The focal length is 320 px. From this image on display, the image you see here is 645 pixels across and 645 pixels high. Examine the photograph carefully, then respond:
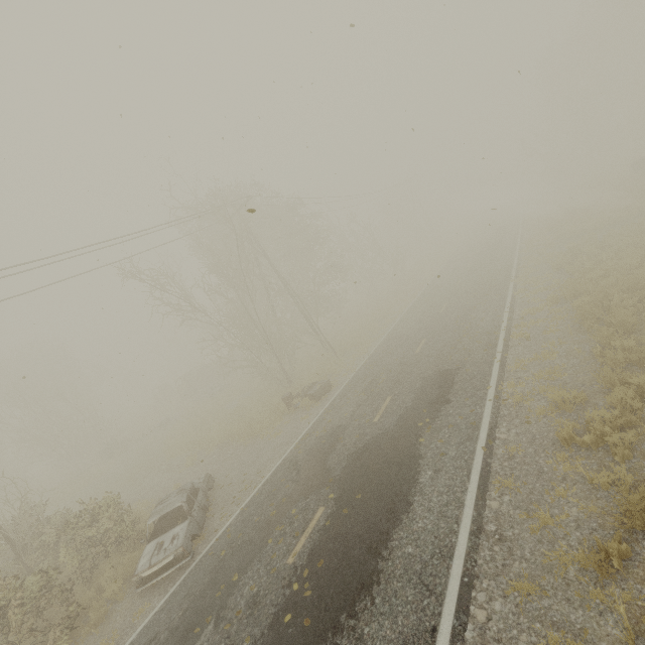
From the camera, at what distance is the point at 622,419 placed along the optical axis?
6328 millimetres

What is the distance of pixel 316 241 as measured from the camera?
2783 centimetres

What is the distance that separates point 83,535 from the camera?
11070mm

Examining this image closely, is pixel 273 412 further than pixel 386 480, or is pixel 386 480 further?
pixel 273 412

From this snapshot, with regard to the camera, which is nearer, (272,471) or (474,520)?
(474,520)

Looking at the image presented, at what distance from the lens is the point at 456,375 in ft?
37.0

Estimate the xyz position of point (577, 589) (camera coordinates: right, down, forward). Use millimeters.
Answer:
(3614, 3771, 4562)

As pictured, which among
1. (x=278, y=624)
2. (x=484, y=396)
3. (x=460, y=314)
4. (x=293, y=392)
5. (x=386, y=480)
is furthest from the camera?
(x=293, y=392)

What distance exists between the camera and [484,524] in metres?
6.07

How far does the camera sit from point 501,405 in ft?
29.2

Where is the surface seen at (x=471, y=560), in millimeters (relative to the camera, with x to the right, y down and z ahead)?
(2550, 4088, 5531)

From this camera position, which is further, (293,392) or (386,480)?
(293,392)

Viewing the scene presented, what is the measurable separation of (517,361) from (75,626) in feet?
50.2

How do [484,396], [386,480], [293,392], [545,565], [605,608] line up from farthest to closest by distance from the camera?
[293,392] > [484,396] > [386,480] > [545,565] > [605,608]

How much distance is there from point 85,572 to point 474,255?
3223 centimetres

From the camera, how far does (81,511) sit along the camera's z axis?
11172 mm

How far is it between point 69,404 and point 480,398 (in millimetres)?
34997

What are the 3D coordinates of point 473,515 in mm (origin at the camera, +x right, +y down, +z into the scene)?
(2911, 3729, 6230)

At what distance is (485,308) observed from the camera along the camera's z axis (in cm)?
1581

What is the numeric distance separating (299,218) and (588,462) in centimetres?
2803

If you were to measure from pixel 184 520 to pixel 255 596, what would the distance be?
18.0 ft
